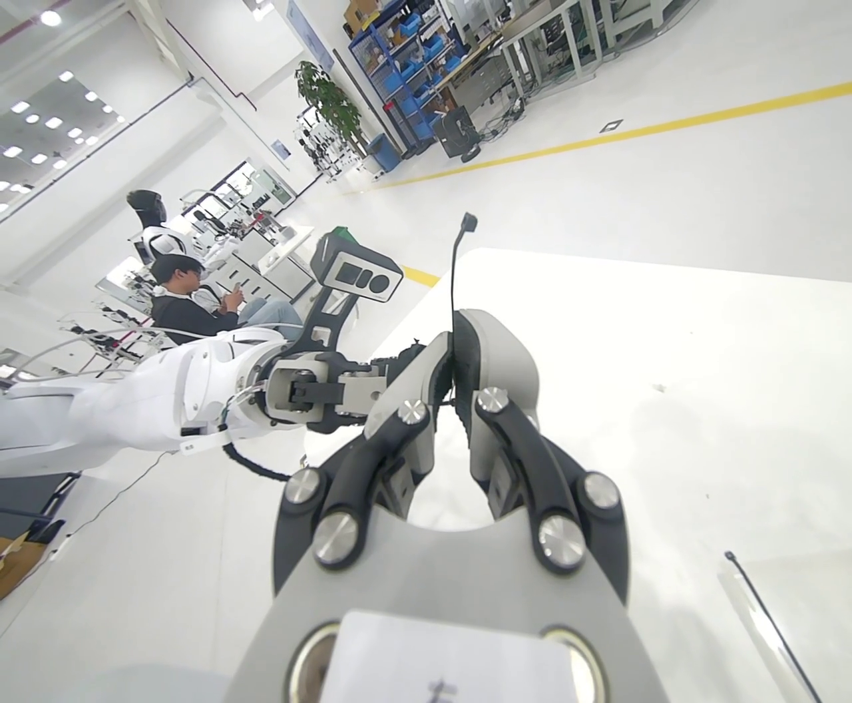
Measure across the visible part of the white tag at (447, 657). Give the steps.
Physical size ≈ 3.6 cm
Endpoints: (332, 657), (570, 657)
Size in pixels = 570 − 332 = 238 px
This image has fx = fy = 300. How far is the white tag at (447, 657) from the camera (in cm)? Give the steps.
Depth = focal length × physical size / size in pixels = 300 × 3.6 / 238 = 4.5 cm
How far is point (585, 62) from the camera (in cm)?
302.2
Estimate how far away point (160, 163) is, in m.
4.478
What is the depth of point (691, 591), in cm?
22.6
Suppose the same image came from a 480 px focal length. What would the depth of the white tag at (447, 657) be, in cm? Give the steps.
Depth = focal length × physical size / size in pixels = 480 × 3.6 / 238 = 7.3 cm
